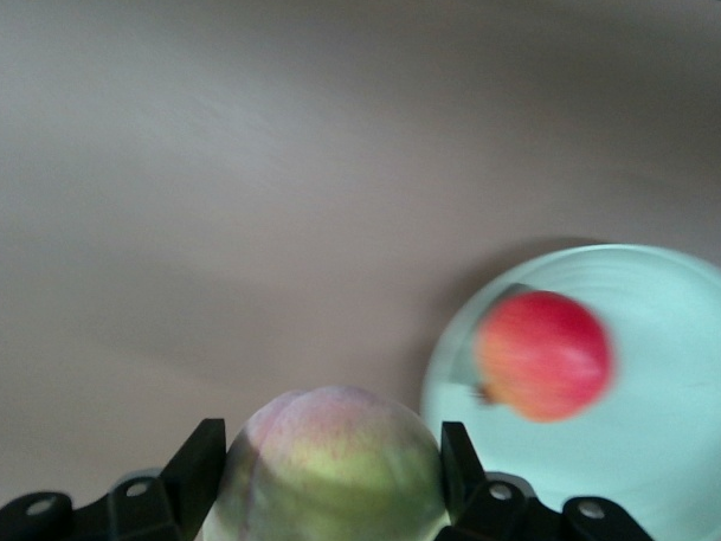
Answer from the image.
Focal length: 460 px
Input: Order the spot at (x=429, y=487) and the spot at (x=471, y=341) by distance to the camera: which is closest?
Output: The spot at (x=429, y=487).
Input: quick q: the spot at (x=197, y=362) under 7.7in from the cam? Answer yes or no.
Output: No.
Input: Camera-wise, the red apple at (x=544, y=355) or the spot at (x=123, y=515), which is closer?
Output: The spot at (x=123, y=515).
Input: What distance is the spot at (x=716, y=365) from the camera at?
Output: 12.2in.
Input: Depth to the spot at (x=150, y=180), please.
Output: 13.2in.
